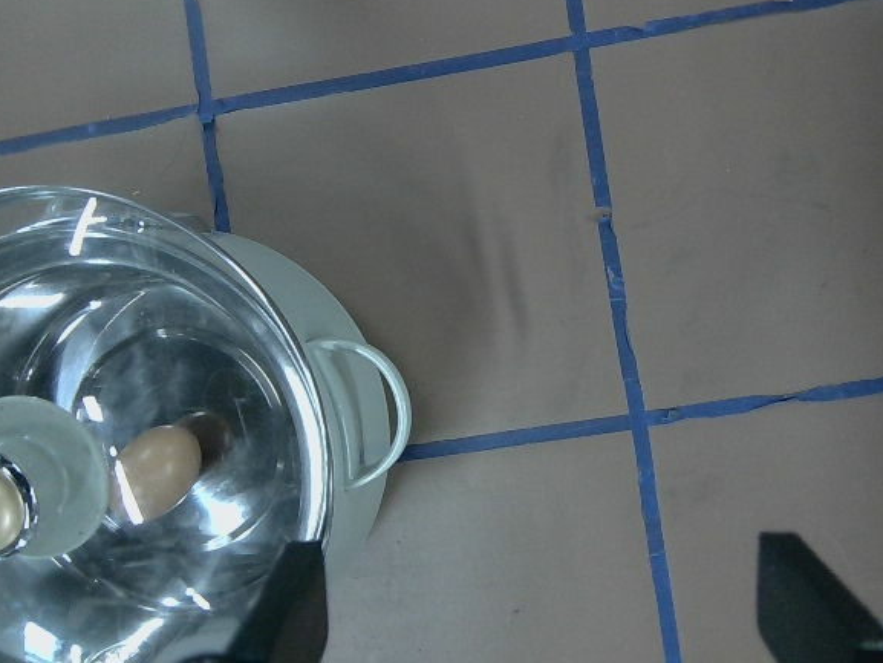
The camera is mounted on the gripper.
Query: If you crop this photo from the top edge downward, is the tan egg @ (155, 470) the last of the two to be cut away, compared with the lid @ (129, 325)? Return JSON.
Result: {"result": "yes"}
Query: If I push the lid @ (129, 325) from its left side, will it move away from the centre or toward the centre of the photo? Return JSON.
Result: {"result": "toward the centre"}
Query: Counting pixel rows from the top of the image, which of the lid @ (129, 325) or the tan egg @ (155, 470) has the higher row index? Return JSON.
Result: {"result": "the tan egg"}
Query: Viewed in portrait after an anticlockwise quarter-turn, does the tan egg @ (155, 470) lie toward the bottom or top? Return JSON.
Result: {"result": "bottom"}
